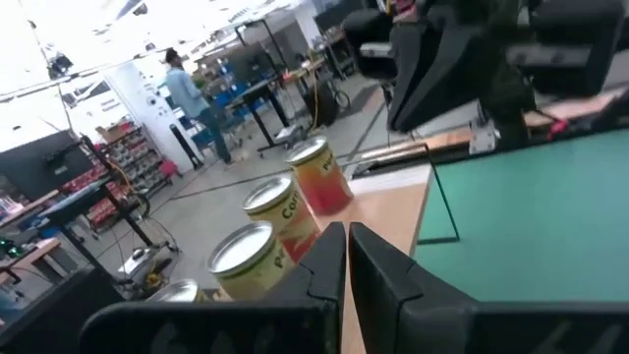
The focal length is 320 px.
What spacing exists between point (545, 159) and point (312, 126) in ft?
13.902

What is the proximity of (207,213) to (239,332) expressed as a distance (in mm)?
3878

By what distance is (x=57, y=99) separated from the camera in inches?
173.25

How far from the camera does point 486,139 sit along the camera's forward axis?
69.7 cm

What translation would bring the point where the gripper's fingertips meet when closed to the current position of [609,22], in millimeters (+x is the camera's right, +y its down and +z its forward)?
(140, -100, 52)

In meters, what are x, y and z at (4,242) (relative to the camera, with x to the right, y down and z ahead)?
(-2.384, 0.475, 2.405)

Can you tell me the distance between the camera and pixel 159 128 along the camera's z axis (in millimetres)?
5463

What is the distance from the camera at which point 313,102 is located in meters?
4.677

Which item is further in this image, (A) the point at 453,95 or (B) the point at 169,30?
(B) the point at 169,30

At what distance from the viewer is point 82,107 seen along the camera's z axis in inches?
190.31

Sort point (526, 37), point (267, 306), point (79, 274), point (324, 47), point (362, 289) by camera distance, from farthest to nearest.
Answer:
1. point (324, 47)
2. point (79, 274)
3. point (526, 37)
4. point (362, 289)
5. point (267, 306)

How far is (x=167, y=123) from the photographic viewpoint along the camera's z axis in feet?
17.958

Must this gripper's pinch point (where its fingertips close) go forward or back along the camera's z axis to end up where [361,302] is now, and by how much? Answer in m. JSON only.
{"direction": "back", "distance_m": 0.026}

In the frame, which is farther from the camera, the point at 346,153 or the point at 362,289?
the point at 346,153

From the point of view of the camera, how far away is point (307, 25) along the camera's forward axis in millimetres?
5317

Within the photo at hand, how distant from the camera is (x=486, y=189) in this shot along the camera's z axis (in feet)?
1.904

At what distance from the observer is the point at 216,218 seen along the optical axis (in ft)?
11.336

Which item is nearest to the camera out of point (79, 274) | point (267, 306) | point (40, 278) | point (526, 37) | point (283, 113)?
point (267, 306)

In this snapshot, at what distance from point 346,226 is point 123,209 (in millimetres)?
3390

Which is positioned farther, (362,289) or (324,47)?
(324,47)

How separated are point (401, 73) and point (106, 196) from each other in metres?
3.410

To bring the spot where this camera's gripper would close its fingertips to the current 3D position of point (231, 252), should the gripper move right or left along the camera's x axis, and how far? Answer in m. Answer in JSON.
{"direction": "left", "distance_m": 0.088}

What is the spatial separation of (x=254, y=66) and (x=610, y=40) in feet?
14.617

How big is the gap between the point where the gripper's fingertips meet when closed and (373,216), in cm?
30.7

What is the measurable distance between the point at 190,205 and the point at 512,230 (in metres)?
4.313

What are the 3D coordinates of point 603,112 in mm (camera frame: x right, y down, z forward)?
(515, -121, 566)

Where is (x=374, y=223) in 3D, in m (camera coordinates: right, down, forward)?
(0.071, 0.054, 0.395)
